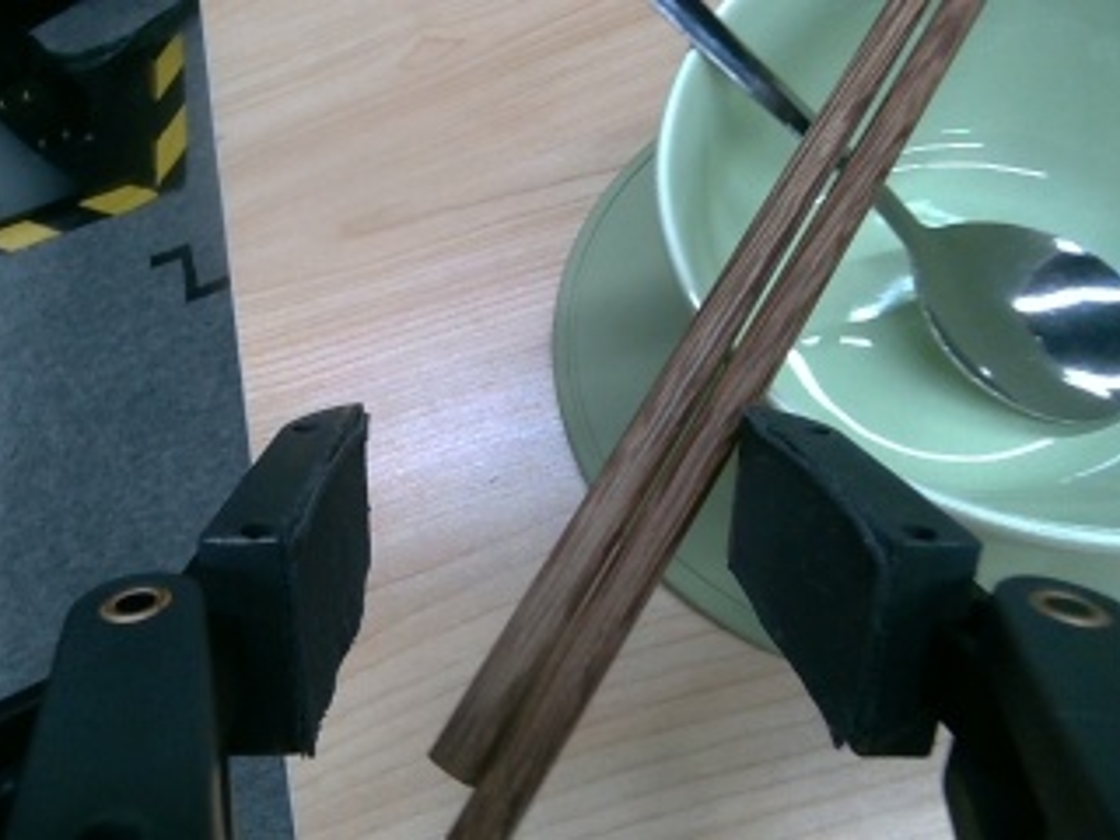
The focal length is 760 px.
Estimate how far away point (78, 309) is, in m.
1.089
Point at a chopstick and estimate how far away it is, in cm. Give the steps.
Position in the image: (544, 670)
Edge pixels: (658, 384), (733, 428)
Span in the image = sqrt((733 - 658)^2 + (428 - 384)^2) = 87 px
Actual span: about 1.1 cm
Depth = focal length * actual span / span in the image = 760 * 1.1 / 87 = 9.6 cm
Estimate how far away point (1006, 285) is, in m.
0.142
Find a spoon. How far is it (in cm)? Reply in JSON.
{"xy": [1044, 320], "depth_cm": 14.1}
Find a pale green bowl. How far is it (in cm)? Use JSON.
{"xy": [1069, 131], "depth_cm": 15.6}
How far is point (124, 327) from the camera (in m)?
1.061
